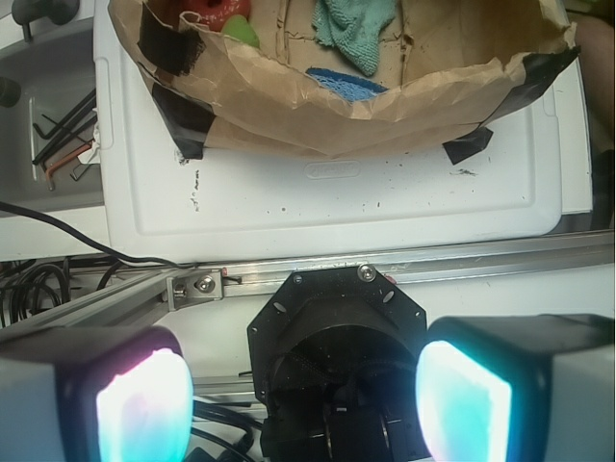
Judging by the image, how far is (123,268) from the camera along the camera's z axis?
0.287m

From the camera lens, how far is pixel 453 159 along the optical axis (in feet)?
0.878

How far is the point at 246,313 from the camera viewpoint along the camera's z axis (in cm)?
28.7

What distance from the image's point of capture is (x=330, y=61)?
0.266 metres

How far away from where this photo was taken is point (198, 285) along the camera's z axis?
27.5cm

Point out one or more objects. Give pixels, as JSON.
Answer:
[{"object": "metal rail", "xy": [403, 265]}, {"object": "white board", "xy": [338, 196]}]

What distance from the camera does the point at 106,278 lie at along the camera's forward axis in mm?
288

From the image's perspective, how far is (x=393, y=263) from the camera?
0.273 meters

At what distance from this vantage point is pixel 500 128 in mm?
269
